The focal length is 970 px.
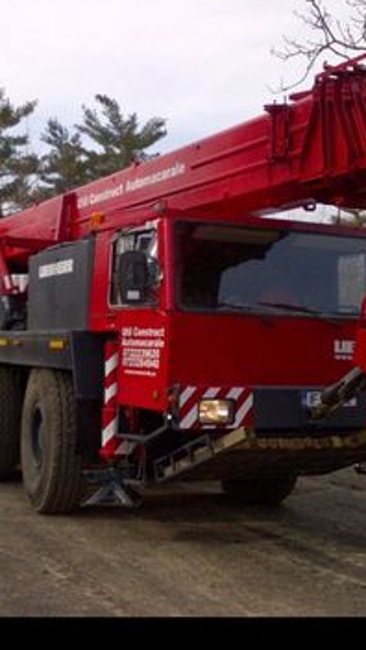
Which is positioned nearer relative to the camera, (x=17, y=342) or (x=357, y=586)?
(x=357, y=586)

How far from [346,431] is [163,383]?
1448 mm

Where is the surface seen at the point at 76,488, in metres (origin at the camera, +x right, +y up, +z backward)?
(-0.89, -1.37, -8.22)

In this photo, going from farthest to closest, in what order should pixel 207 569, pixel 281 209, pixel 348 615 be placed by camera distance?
pixel 281 209 → pixel 207 569 → pixel 348 615

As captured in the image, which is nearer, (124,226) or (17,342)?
(124,226)

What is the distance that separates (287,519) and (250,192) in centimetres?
296

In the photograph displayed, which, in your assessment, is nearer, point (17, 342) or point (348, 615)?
point (348, 615)

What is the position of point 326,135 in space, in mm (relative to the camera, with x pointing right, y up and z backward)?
(998, 1318, -6664)

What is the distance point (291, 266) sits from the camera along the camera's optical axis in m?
7.40

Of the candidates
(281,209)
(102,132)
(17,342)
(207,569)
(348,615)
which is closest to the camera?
(348,615)

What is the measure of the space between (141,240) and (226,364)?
1183 millimetres

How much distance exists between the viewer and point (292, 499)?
9756 mm

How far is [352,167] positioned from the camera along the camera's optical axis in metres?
6.48

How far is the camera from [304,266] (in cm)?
745

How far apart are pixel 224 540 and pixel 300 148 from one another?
3033 mm

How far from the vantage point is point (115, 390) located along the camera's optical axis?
301 inches

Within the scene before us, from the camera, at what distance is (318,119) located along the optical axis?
6.71m

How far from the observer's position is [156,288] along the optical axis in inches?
275

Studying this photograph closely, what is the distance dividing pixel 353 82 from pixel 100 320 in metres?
2.80

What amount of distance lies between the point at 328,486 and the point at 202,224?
457 centimetres

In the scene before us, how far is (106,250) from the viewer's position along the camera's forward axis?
7930 mm

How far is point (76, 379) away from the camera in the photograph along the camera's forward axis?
7833 mm

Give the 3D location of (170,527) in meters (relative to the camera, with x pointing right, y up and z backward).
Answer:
(-0.10, -1.66, -8.04)
